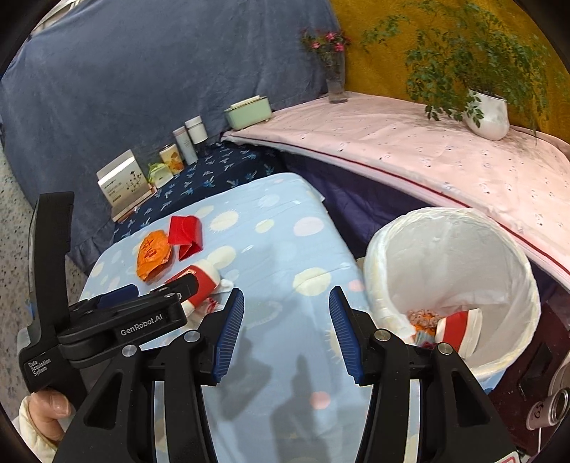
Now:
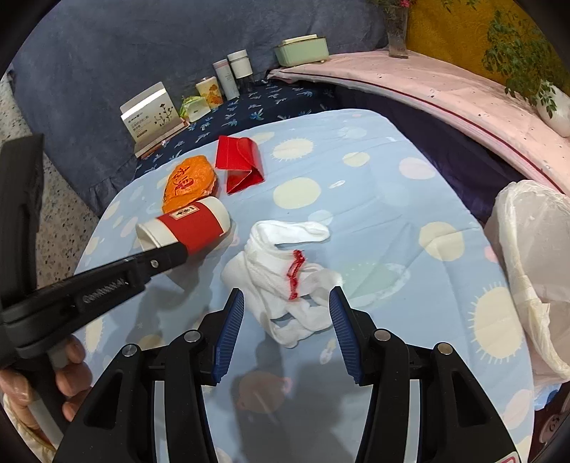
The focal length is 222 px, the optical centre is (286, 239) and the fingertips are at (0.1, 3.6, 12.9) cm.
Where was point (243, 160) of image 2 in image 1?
[185, 237]
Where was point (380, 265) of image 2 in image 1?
[263, 303]
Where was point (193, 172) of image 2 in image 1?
[155, 244]
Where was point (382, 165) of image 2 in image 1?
[281, 228]
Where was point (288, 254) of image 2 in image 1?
[206, 301]
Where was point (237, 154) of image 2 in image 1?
[182, 232]
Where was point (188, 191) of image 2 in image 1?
[153, 259]
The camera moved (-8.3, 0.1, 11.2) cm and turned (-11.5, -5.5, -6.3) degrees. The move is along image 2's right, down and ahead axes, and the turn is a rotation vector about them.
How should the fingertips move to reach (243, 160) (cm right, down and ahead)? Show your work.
Same point in image 1: (185, 237)
Lens distortion: too large to triangulate
Estimated depth ≈ 26.4 cm
Right of the camera ≈ -5.4 cm
Down from the camera ≈ -10.0 cm
Offset = (right, down, depth) - fingertips = (-5.4, -10.0, 26.4) - (0.1, 3.6, 12.9) = (-5.5, -13.6, 13.5) cm
Would closing now pinch that exact spot? no
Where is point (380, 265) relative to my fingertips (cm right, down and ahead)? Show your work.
Same point in image 1: (263, 303)
Lens distortion: too large to triangulate
Estimated depth ≈ 16.7 cm
Right of the camera ≈ 7.6 cm
Down from the camera ≈ 2.1 cm
Offset = (right, down, depth) - fingertips = (7.6, 2.1, 16.7) - (0.1, 3.6, 12.9) = (7.5, -1.5, 3.8) cm
Would closing now pinch that exact spot? no
